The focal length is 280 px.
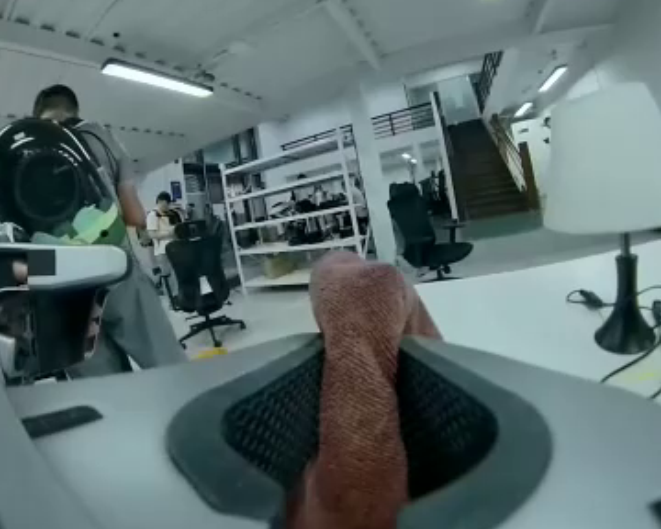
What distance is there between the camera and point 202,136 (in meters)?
4.389

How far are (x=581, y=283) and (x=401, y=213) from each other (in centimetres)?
213.9

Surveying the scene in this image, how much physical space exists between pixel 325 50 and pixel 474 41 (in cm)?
186.8

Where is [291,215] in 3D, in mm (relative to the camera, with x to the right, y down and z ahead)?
(-529, -631, 3629)

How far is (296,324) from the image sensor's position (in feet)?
9.307

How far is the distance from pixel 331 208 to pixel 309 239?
613 mm

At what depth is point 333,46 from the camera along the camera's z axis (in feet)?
8.498

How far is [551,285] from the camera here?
577 millimetres

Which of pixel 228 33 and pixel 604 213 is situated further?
pixel 228 33

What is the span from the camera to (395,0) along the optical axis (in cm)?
182.1

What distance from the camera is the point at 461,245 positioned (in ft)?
8.238

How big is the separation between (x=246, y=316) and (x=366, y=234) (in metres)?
1.773

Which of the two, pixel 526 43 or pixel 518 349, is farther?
pixel 526 43

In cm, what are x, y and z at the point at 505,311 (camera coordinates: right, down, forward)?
(37.8, 11.8, 54.9)

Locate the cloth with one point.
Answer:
[355,427]

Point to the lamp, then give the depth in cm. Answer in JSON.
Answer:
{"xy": [619, 179], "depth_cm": 20.6}

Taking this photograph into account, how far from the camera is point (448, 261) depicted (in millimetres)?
2311

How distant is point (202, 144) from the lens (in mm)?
4427
